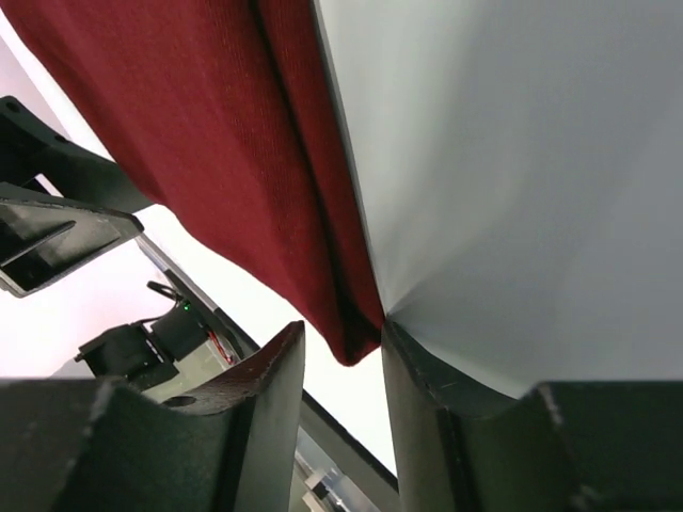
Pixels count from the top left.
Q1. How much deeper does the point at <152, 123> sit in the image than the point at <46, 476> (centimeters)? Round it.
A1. 15 cm

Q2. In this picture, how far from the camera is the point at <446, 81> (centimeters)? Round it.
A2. 8 cm

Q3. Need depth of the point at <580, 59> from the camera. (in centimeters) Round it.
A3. 6 cm

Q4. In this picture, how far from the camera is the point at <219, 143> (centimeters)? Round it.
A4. 14 cm

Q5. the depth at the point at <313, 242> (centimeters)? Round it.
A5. 13 cm

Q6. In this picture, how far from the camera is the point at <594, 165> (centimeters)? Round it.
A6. 7 cm

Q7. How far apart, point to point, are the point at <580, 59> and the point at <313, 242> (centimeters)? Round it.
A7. 9 cm

